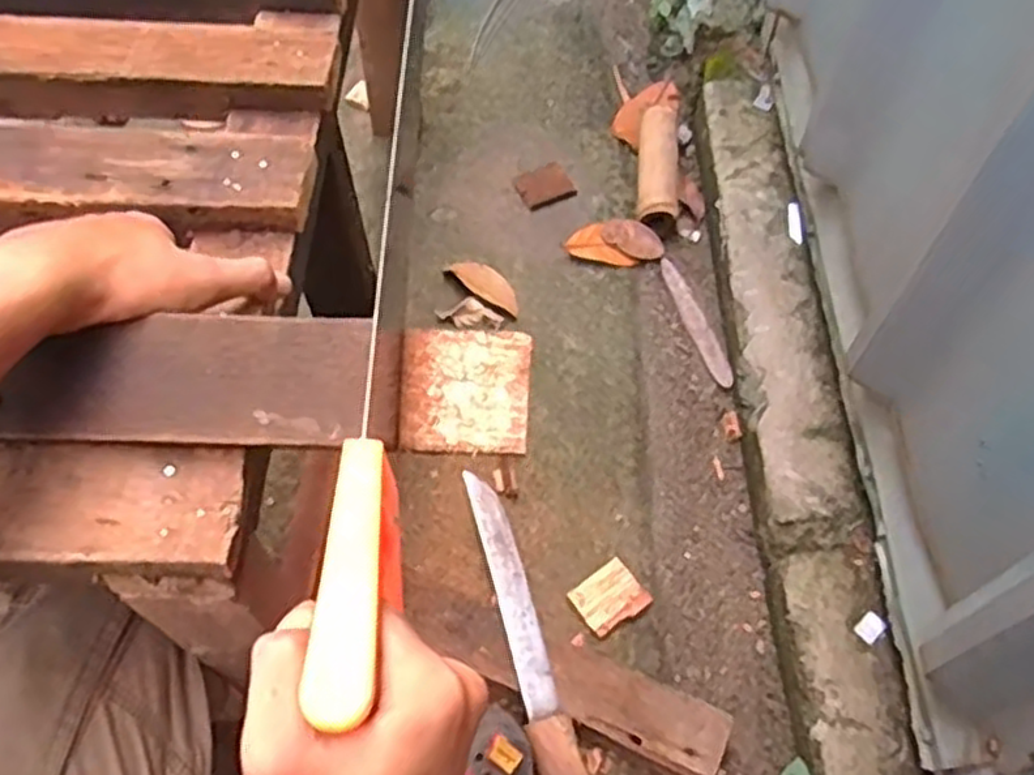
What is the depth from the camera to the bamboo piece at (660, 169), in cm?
111.6
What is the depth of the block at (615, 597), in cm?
82.5
